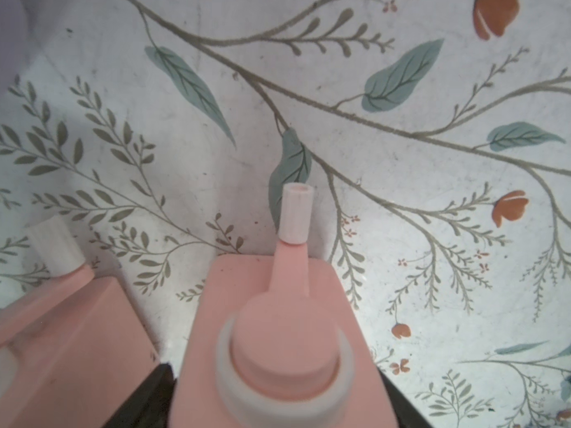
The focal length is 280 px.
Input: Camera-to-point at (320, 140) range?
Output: Looks like 4.3 inches.
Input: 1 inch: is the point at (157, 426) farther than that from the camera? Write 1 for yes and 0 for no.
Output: 1
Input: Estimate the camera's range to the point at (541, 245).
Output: Looks like 5.2 inches.
